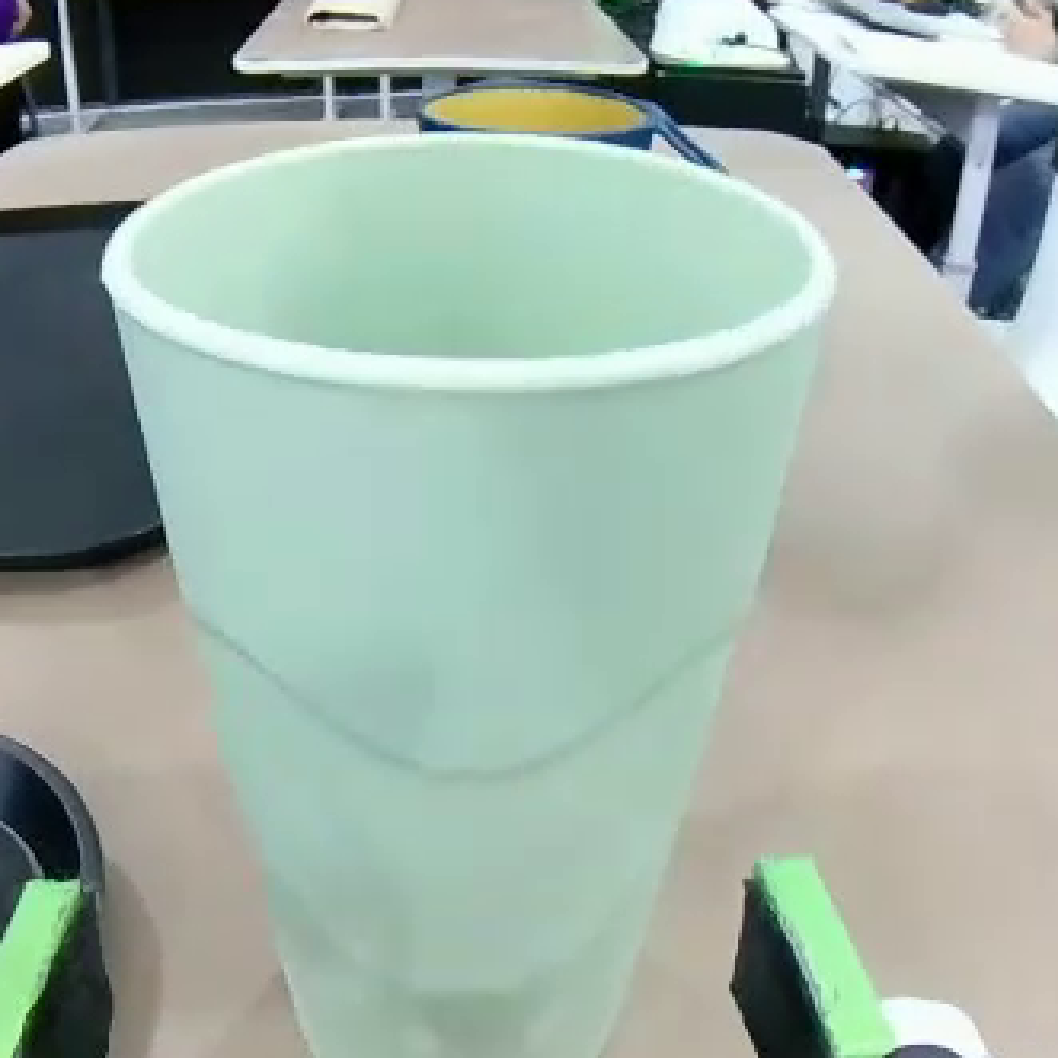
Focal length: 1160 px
How long is it, the pale mint-green tumbler seen at (468, 385), in cm? Answer: 13 centimetres.
Find the true width of the pale mint-green tumbler seen at (468, 385). I need it in cm. Answer: 7 centimetres.
How much is the distance from the pale mint-green tumbler seen at (468, 385) to the blue cup seen at (503, 103), in cm? Answer: 32 centimetres.
I want to know how far the blue cup seen at (503, 103) is from the camera. I need it in cm. Answer: 38 centimetres.
